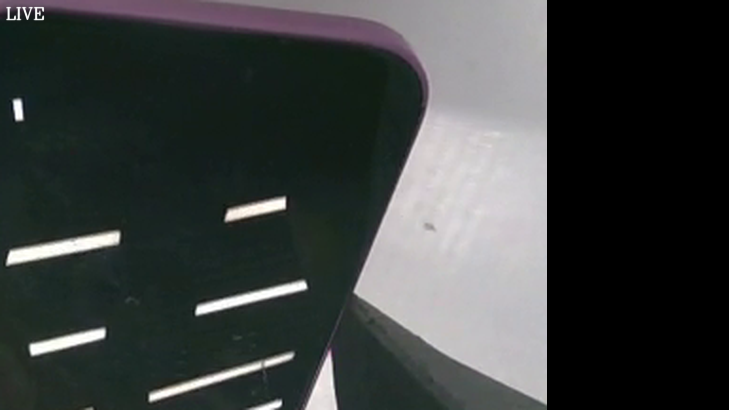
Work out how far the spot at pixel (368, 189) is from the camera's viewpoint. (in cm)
About 12.9 centimeters.

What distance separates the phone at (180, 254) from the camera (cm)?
About 13.1 centimeters.

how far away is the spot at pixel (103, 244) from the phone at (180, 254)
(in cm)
About 1.4 centimeters.

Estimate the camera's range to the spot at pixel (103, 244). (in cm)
About 12.7 centimeters.

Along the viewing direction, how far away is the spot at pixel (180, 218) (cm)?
About 12.6 centimeters.

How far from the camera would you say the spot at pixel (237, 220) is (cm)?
About 12.8 centimeters.

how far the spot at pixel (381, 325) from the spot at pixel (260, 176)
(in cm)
About 3.2 centimeters.

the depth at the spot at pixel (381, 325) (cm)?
About 12.6 centimeters.

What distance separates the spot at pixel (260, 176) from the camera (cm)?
About 12.3 centimeters.

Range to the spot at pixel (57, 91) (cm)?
About 10.8 centimeters.

